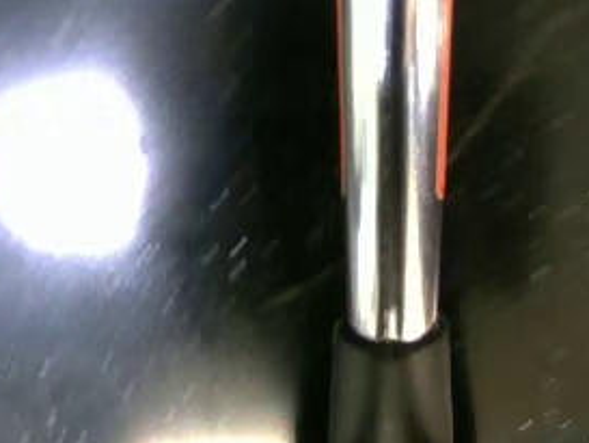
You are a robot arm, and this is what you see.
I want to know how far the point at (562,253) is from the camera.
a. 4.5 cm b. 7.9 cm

b. 7.9 cm

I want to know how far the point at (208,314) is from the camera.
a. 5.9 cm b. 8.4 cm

b. 8.4 cm

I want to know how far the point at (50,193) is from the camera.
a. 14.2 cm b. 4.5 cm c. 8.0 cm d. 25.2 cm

c. 8.0 cm

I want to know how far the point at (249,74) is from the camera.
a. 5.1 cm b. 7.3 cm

b. 7.3 cm

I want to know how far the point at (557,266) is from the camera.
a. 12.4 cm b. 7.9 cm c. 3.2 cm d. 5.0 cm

b. 7.9 cm

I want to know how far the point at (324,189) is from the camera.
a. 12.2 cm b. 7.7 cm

b. 7.7 cm

